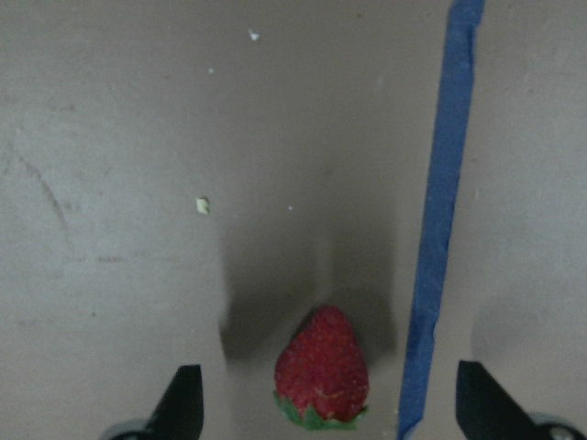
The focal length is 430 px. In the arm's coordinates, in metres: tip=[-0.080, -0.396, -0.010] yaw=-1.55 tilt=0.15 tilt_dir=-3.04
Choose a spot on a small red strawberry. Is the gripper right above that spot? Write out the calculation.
Small red strawberry: pixel (321, 370)
Spot straight below the gripper: (327, 374)
Error right in the image ~ -0.004 m
Error up in the image ~ 0.021 m
Image right, in the arm's axes = (cos(yaw), sin(yaw)) = (cos(-1.55), sin(-1.55)) = (0.021, -1.000)
Image up, in the arm's axes = (-sin(yaw), cos(yaw)) = (1.000, 0.021)
Move = error right * image right + error up * image up = -0.004 * (0.021, -1.000) + 0.021 * (1.000, 0.021) = (0.021, 0.004) m
Goal = tip + move = (-0.080, -0.396) + (0.021, 0.004) = (-0.059, -0.392) m
Distance to move = sqrt(0.021**2 + 0.004**2) = 0.021 m
Lined up (within 0.02 m)? 0.021 >= 0.02, so no
